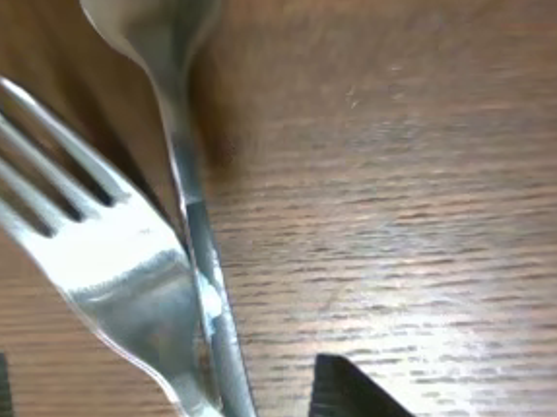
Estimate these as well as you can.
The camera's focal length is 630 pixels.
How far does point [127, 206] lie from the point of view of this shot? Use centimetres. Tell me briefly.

11.6 cm.

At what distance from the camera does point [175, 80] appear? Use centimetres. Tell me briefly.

Somewhere near 10.9 cm.

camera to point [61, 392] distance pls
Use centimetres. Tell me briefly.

Estimated at 13.5 cm.

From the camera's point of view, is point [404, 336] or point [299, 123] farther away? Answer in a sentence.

Point [404, 336] sits farther back.

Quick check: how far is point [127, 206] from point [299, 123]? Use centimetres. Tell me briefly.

Close to 3.5 cm.

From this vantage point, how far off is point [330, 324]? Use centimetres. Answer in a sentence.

I'd estimate 13.5 cm.

